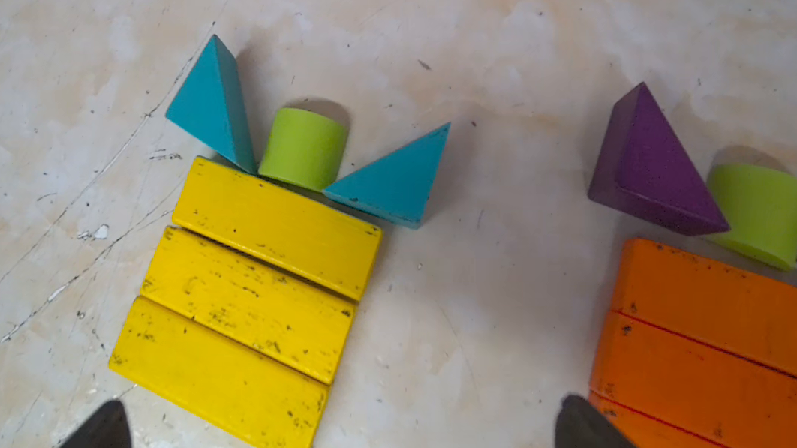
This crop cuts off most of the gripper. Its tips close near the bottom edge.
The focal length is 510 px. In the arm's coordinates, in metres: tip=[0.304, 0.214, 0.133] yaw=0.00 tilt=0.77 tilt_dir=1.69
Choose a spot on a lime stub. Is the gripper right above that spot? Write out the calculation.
Lime stub: pixel (303, 147)
Where the gripper would land: (368, 371)
Gap right in the image ~ -0.027 m
Gap up in the image ~ 0.086 m
Image right, in the arm's axes = (cos(yaw), sin(yaw)) = (cos(0.00), sin(0.00)) = (1.000, 0.000)
Image up, in the arm's axes = (-sin(yaw), cos(yaw)) = (0.000, 1.000)
Move = gap right * image right + gap up * image up = -0.027 * (1.000, 0.000) + 0.086 * (0.000, 1.000) = (-0.027, 0.086) m
Target = tip + move = (0.304, 0.214) + (-0.027, 0.086) = (0.277, 0.300) m
Distance to move = sqrt((-0.027)**2 + 0.086**2) = 0.090 m
Lined up (within 0.02 m)? 0.090 >= 0.02, so no
